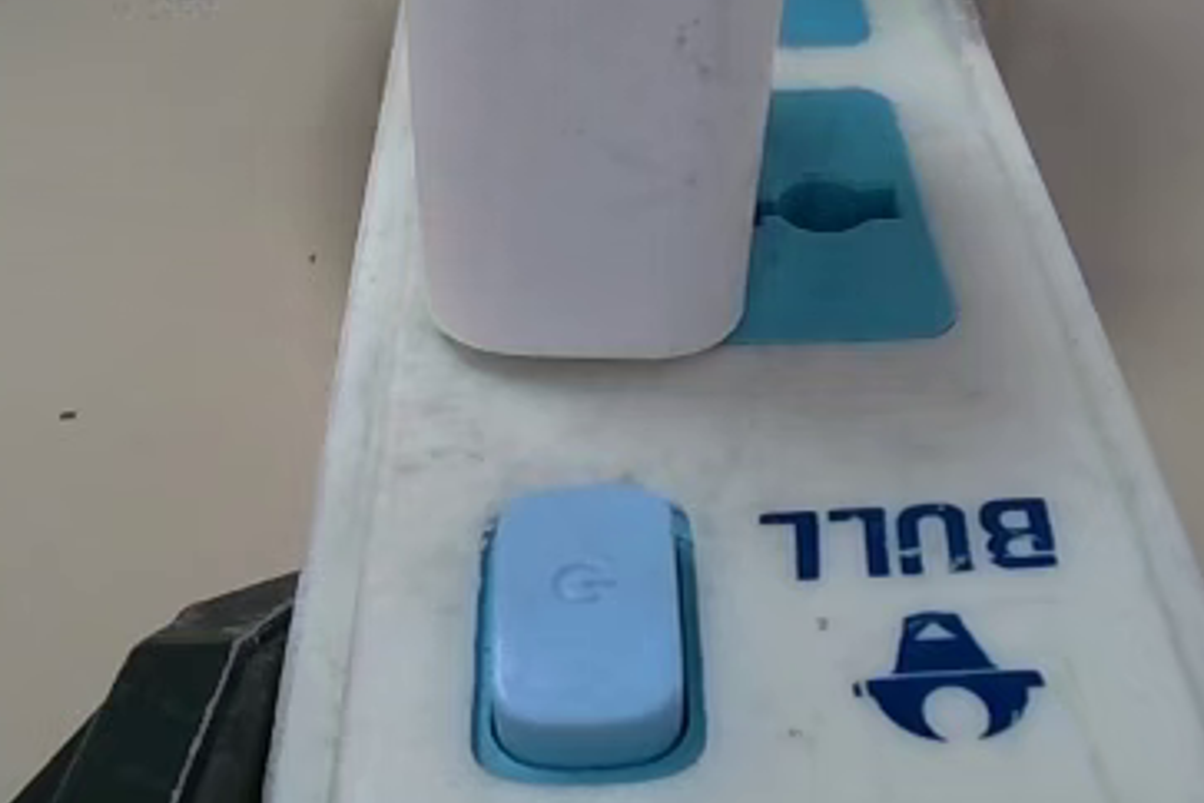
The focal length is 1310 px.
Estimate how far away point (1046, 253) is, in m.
0.10
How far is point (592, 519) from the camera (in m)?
0.08
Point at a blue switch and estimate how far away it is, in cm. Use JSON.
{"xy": [582, 632], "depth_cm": 7.2}
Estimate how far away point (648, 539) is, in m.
0.08
